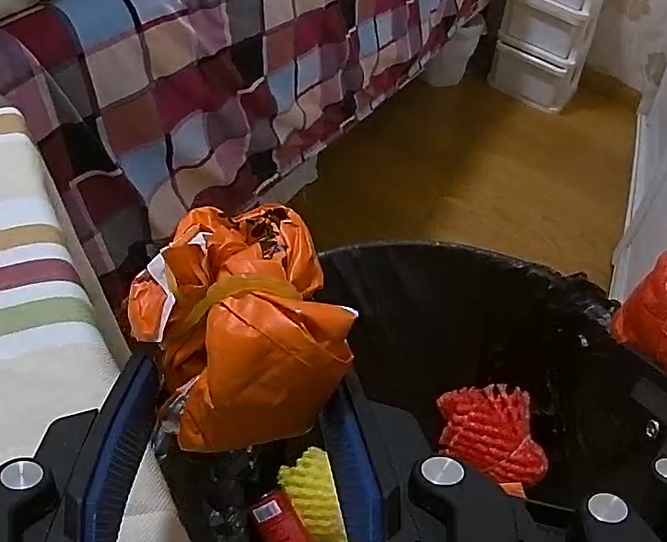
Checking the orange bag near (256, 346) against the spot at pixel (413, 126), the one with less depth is the orange bag near (256, 346).
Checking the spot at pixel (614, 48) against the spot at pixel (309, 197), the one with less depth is the spot at pixel (309, 197).
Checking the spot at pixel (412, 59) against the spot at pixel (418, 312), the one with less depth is the spot at pixel (418, 312).
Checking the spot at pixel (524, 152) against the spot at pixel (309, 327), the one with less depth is the spot at pixel (309, 327).
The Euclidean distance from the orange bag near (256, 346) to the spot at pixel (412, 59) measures 45.1 inches.
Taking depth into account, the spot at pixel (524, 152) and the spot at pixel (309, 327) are 60.7 inches apart.
